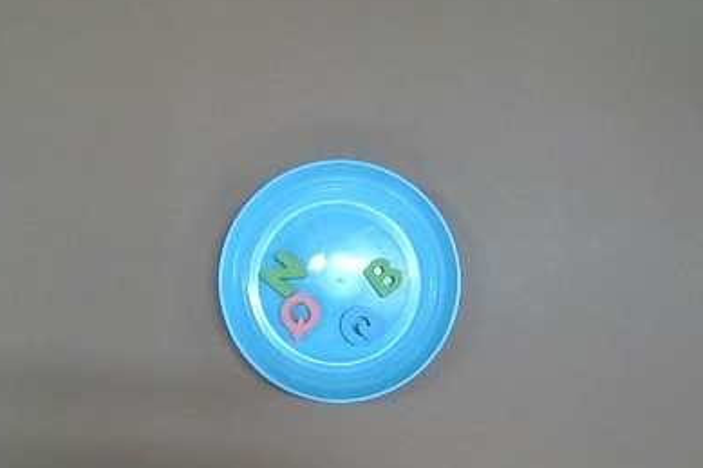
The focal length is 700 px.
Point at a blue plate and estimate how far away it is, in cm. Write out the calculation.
Position in the image: (340, 261)
Edge pixels: (339, 161), (339, 402)
Apparent size = 402 - 161 = 241 px
True size ~ 19.7 cm
Distance = focal length * true size / apparent size = 700 * 19.7 / 241 = 57.2 cm
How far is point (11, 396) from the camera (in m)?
0.594
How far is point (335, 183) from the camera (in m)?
0.577
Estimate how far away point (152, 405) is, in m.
0.597
